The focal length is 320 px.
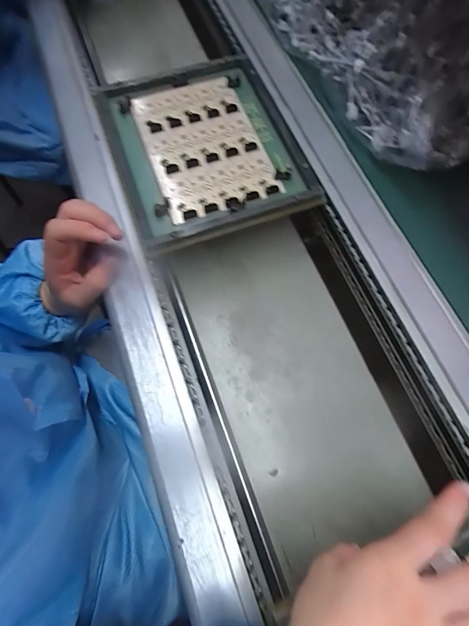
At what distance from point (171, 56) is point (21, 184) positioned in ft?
2.24

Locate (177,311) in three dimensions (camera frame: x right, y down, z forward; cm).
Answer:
(-6.7, -0.2, 37.7)

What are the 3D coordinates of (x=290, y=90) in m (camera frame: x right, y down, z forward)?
(0.072, -0.282, 0.408)

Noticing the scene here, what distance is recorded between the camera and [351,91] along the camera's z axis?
0.41m

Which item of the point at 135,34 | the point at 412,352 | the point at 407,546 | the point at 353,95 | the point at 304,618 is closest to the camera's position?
the point at 304,618

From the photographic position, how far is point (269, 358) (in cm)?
41.2

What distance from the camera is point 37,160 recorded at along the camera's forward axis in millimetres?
700

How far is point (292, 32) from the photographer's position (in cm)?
45.0

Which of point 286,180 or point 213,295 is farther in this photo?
point 213,295

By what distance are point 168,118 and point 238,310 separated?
25.2 cm

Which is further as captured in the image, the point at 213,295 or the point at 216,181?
the point at 213,295

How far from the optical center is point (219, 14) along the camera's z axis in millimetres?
471

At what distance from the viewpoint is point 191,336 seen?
0.38 meters

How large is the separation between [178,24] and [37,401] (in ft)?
2.73

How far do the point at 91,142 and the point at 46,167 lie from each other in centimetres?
44.0

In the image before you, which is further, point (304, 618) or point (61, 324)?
point (61, 324)

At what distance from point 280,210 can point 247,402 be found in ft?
0.75

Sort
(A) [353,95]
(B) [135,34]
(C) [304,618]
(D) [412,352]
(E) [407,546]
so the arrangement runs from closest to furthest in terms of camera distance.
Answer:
(C) [304,618] → (E) [407,546] → (D) [412,352] → (A) [353,95] → (B) [135,34]

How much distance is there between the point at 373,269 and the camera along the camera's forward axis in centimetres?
33.0

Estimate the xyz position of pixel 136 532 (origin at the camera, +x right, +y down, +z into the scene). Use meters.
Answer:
(-0.132, 0.294, 0.430)

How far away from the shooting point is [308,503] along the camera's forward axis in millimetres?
352

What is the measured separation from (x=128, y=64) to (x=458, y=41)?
75.9cm

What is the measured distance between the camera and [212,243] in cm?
45.6
